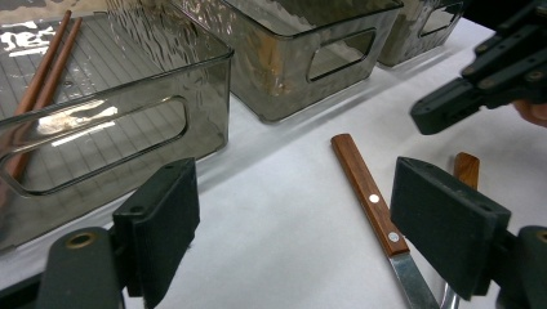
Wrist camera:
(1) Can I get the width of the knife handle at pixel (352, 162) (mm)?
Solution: About 15 mm.
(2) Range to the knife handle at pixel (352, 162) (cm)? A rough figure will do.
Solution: Somewhere near 20 cm.
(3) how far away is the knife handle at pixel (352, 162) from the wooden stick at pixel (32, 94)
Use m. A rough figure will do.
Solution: Just about 0.24 m.
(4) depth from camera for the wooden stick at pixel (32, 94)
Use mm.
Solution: Somewhere near 208 mm.
